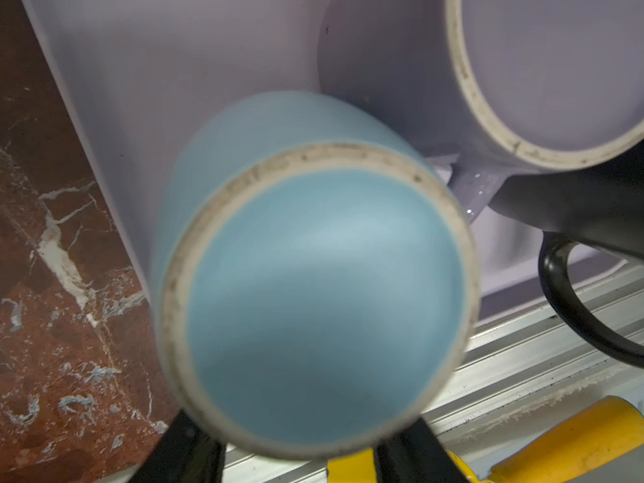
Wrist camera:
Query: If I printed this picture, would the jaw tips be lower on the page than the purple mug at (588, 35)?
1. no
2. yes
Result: 2
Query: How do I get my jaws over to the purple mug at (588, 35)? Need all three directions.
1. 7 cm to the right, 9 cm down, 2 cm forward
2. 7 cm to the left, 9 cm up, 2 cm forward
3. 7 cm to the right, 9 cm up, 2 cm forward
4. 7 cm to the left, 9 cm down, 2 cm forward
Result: 3
